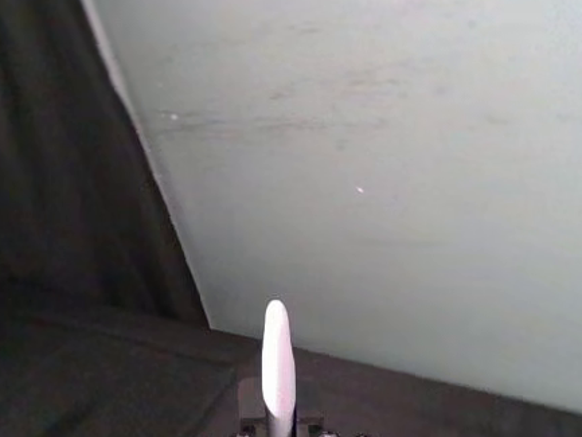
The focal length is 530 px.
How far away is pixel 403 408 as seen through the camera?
0.465 metres

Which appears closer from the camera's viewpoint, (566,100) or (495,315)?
(566,100)

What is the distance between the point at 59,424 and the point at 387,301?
530 mm

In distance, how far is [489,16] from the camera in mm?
602

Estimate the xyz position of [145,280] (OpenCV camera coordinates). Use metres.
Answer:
(-0.289, 0.123, 1.039)

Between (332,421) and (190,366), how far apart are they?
181mm

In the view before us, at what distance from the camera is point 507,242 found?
2.391 ft

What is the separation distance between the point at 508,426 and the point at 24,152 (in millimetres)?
822

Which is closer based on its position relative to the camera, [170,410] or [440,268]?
[170,410]

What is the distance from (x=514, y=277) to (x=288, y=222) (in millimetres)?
350

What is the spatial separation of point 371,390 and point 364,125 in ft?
1.254

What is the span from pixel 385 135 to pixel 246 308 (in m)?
0.502

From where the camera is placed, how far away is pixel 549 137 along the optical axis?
2.092 feet

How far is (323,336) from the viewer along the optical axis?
1.003 m

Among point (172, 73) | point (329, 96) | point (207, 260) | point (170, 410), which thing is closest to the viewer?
point (170, 410)

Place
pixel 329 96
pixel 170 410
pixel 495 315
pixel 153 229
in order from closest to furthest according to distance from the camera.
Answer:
pixel 170 410
pixel 329 96
pixel 495 315
pixel 153 229

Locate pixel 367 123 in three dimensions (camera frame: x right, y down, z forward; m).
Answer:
(0.105, -0.132, 0.738)

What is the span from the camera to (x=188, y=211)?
1019 millimetres

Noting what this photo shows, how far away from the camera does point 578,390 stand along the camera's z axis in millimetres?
792

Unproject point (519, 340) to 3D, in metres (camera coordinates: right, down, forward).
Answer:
(0.326, 0.175, 0.796)

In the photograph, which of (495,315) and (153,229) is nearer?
(495,315)

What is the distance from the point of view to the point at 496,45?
0.614 m

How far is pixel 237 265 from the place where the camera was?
1.026 m
